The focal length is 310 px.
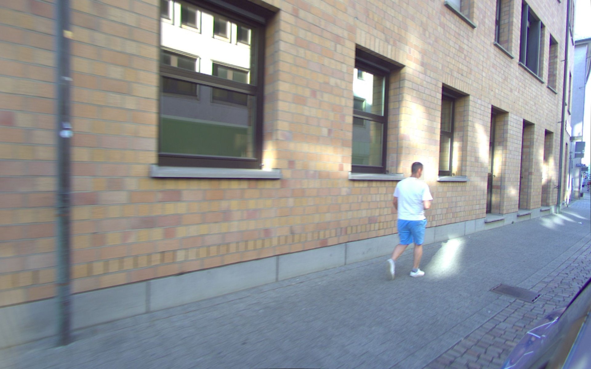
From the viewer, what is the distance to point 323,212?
15.2 feet

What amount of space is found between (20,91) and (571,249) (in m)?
9.61

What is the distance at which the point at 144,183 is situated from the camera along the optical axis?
9.99ft

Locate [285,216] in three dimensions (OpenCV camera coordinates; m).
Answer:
(-0.08, 0.47, 4.15)

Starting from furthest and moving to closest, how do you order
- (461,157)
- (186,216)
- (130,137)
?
(461,157), (186,216), (130,137)

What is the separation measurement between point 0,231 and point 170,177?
4.46ft

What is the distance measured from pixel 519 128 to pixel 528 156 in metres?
2.22

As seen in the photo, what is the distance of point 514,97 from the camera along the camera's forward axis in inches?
382

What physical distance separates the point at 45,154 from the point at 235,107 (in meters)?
2.06

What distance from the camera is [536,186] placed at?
38.4ft

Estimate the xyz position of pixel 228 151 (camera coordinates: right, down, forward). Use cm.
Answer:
(-84, -37, 408)

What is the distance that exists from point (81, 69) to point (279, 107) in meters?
2.17

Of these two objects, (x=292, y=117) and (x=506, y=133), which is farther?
(x=506, y=133)

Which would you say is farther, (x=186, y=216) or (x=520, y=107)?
(x=520, y=107)

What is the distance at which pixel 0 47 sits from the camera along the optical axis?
2356 millimetres

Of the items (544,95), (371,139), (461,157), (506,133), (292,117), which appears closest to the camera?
(292,117)

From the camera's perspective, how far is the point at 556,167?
1354 cm

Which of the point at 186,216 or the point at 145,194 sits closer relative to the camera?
the point at 145,194

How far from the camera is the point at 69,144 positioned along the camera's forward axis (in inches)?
103

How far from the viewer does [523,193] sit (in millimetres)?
11761

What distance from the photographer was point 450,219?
23.8 feet

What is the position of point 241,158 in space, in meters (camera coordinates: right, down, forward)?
(-0.67, -0.29, 4.09)

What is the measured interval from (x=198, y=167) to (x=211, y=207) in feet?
1.54
